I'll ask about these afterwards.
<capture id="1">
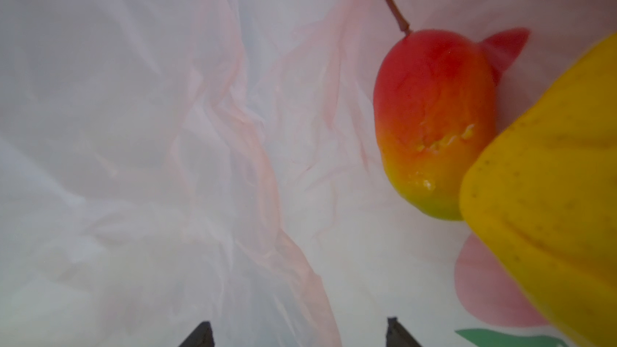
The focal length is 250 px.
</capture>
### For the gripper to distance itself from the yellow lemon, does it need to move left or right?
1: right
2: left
2: left

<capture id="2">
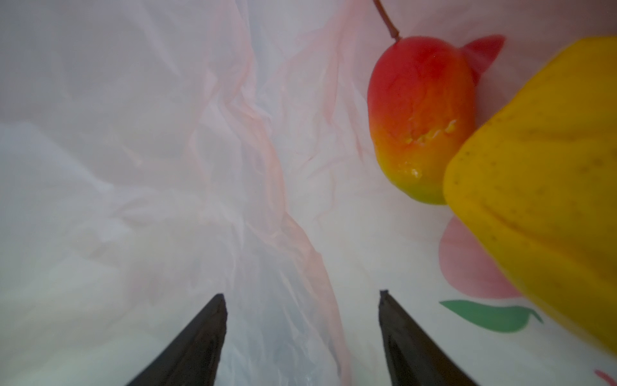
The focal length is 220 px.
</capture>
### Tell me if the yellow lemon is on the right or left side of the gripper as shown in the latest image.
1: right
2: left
1: right

